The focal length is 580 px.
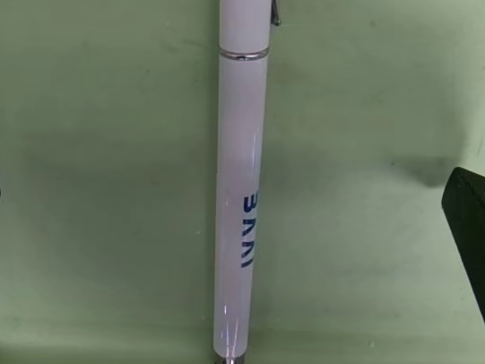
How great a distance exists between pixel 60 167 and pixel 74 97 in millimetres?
18

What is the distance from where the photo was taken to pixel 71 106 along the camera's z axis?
11.9 centimetres

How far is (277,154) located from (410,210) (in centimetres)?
3.5

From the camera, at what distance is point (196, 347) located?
6.36 inches

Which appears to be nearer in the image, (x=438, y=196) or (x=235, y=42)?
(x=235, y=42)

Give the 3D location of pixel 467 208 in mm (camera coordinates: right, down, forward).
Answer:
(41, 5, 112)

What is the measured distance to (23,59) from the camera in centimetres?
11.3

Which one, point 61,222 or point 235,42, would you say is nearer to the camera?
point 235,42

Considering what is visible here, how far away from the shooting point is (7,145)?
0.123m

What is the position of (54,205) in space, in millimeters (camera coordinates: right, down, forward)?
(-44, 5, 132)

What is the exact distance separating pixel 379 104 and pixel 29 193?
7.9 centimetres

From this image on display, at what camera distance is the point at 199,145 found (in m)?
0.126

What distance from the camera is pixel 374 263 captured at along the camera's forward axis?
5.81 inches

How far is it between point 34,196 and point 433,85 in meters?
0.089

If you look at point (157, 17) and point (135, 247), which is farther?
point (135, 247)

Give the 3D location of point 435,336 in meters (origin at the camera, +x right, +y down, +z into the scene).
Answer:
(0.052, 0.042, 0.163)

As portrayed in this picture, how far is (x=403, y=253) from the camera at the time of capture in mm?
147

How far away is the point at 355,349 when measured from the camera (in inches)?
6.52

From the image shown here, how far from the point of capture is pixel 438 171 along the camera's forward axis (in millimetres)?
134

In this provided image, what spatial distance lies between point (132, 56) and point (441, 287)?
0.317ft

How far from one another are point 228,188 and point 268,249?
2.4 centimetres
